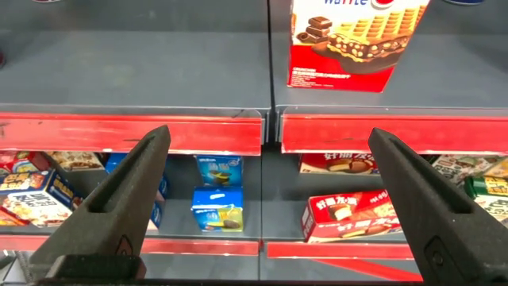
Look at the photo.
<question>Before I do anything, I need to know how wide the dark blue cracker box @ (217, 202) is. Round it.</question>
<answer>10 centimetres</answer>
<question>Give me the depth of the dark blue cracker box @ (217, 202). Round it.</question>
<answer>50 centimetres</answer>
